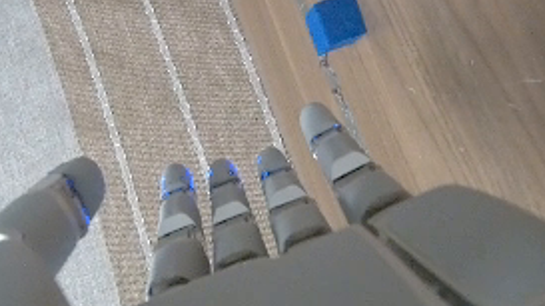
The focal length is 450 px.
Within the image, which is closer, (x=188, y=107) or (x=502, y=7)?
(x=502, y=7)

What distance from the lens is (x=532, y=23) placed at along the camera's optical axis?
0.16 meters

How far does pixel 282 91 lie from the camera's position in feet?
1.72

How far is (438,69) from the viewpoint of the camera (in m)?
0.22

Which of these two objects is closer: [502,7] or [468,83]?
[502,7]

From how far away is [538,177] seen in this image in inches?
7.33

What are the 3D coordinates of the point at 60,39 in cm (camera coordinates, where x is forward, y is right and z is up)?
(63.3, -32.0, 15.8)

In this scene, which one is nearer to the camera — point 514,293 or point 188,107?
point 514,293

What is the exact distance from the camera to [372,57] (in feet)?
0.93

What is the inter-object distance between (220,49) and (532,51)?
518 millimetres

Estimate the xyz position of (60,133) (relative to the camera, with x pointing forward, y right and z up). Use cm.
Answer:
(60.8, -30.7, 2.7)

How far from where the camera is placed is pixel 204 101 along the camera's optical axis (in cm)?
63.1

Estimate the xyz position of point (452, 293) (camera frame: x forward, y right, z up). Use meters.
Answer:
(0.067, 0.024, -0.018)

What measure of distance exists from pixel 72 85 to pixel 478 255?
0.65 m

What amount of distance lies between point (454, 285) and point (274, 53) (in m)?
0.46

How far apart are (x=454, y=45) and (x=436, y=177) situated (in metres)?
0.08

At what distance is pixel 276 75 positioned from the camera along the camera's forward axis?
0.53 metres

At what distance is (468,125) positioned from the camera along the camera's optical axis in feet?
0.71

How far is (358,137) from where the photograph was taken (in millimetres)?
348

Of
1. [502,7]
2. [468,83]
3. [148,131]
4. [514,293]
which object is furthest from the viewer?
[148,131]

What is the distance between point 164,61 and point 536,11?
544 mm

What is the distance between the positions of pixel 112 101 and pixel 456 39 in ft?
1.71

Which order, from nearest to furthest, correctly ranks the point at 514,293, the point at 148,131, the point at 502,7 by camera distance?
1. the point at 514,293
2. the point at 502,7
3. the point at 148,131
